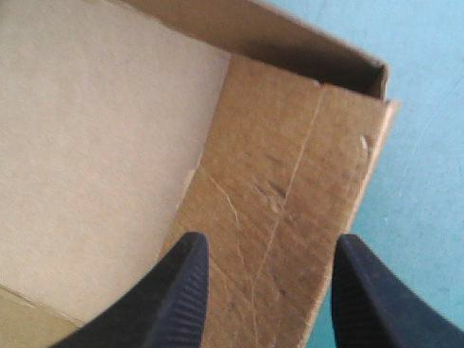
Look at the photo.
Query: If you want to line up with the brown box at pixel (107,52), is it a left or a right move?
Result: left
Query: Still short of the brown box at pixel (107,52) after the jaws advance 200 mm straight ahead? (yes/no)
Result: no
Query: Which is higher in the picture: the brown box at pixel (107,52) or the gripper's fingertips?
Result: the brown box at pixel (107,52)
